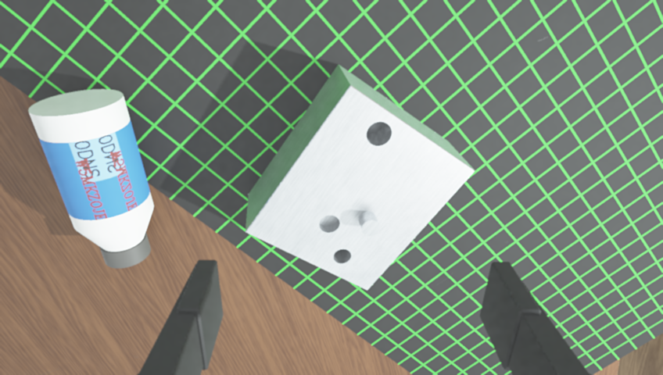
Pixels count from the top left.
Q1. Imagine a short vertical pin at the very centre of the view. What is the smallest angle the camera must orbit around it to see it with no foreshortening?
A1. 60 degrees

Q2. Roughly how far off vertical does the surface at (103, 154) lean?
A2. 56 degrees

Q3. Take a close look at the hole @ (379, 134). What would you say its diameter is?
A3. 1.6 centimetres

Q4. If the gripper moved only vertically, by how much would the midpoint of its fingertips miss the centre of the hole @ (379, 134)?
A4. 4.1 centimetres

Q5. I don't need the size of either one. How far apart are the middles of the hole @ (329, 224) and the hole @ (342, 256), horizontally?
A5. 2.9 centimetres

